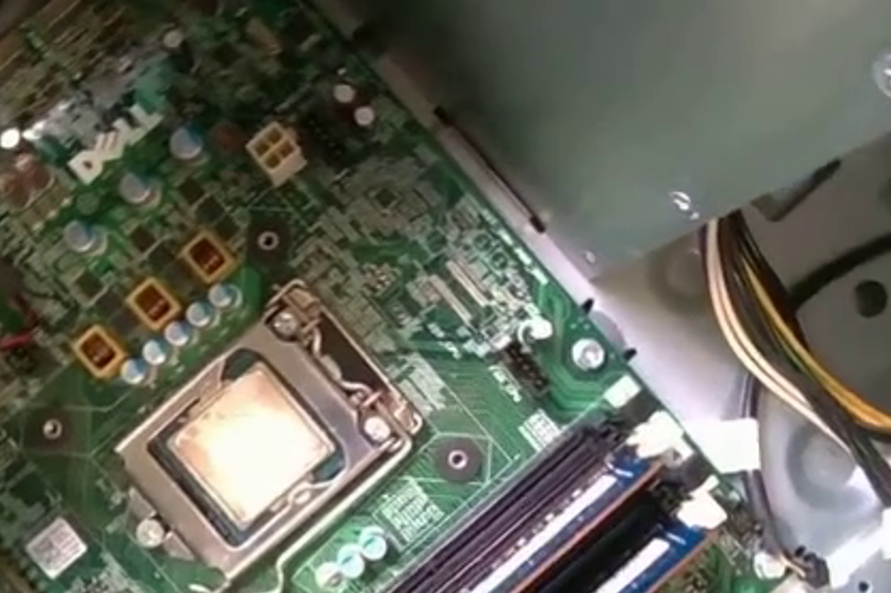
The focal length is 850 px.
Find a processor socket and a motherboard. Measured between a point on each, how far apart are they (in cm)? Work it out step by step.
Processor socket: pixel (290, 425), depth ≈ 21.5 cm
Motherboard: pixel (167, 382), depth ≈ 21.7 cm
Offset in the image plane ≈ 3.4 cm
Depth offset = 21.7 − 21.5 = 0.2 cm
Total distance = √(offset in the image plane² + depth offset²) = √(3.4² + 0.2²) = 3.4 cm
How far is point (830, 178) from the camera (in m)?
0.227
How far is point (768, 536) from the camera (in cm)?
21.4
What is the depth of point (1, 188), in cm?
21.9
